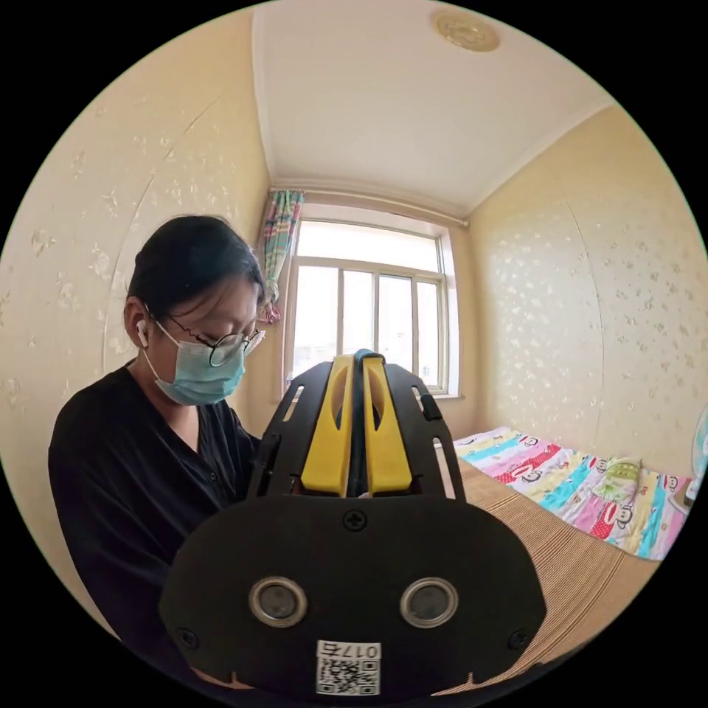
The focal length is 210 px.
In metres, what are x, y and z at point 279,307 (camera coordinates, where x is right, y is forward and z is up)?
(-0.824, 2.107, 0.583)

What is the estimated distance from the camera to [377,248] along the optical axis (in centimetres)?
255.0

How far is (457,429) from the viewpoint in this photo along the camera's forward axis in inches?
92.03

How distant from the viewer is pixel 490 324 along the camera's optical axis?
225.1 centimetres

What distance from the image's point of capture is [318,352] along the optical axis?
233.5 centimetres

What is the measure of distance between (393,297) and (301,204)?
1.629 metres

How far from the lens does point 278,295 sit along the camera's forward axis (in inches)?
80.49

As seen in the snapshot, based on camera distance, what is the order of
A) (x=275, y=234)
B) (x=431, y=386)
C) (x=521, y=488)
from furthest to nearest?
(x=431, y=386), (x=275, y=234), (x=521, y=488)

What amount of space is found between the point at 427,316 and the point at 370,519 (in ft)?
9.355

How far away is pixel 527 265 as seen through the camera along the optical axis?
62.38 inches

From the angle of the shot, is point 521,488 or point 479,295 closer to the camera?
point 521,488

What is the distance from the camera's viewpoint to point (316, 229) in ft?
7.922

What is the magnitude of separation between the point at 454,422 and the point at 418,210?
2.852 m

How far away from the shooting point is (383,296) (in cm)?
253.8

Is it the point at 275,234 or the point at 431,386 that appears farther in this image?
the point at 431,386

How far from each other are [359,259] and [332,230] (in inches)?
22.26

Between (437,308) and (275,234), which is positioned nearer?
(275,234)

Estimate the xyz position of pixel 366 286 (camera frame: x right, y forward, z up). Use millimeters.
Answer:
(141, 2503, 939)

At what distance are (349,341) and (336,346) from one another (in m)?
0.170

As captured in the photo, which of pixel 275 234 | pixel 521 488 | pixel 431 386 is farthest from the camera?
pixel 431 386

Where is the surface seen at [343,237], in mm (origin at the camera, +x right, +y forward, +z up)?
(-156, 2474, 1642)

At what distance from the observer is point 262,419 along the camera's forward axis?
200.6 cm

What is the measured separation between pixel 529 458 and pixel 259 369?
264.3cm
